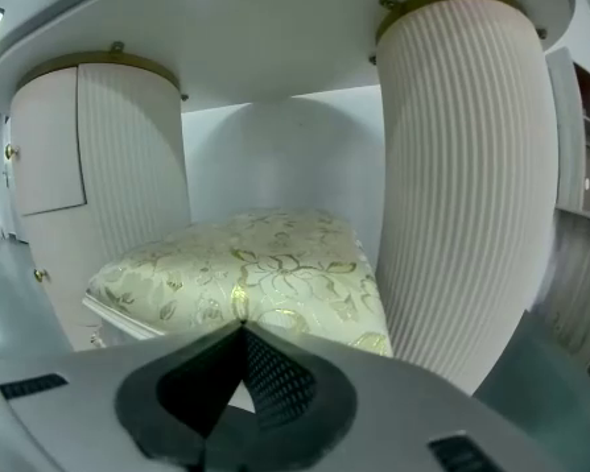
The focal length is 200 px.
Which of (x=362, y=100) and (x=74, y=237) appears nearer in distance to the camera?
(x=74, y=237)

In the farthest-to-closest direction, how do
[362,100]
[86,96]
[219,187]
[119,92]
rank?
1. [219,187]
2. [362,100]
3. [119,92]
4. [86,96]

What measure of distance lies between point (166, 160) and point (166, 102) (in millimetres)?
128

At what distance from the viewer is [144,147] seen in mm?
279

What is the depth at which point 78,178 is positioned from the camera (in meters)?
0.191

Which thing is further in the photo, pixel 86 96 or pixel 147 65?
pixel 147 65

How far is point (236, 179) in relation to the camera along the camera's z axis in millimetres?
698

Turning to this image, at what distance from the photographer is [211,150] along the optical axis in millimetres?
669

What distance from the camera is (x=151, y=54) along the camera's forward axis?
0.214 m

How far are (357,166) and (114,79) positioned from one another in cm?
66.2

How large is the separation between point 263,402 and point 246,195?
0.690 meters

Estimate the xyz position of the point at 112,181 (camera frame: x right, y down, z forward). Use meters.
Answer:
(-0.300, -0.092, 0.239)

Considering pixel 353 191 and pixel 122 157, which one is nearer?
pixel 122 157

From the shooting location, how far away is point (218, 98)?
0.490 meters

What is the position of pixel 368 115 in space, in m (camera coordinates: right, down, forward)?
(0.247, -0.372, 0.574)

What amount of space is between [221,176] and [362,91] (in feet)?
1.877

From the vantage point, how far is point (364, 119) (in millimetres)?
580

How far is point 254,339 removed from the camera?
0.095 m

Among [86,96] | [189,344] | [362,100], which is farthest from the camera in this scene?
[362,100]

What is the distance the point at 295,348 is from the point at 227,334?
0.035m

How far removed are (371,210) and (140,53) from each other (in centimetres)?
73.5

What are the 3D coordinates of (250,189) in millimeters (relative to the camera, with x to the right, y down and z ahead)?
(-160, -172, 704)

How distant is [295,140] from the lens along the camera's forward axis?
24.69 inches
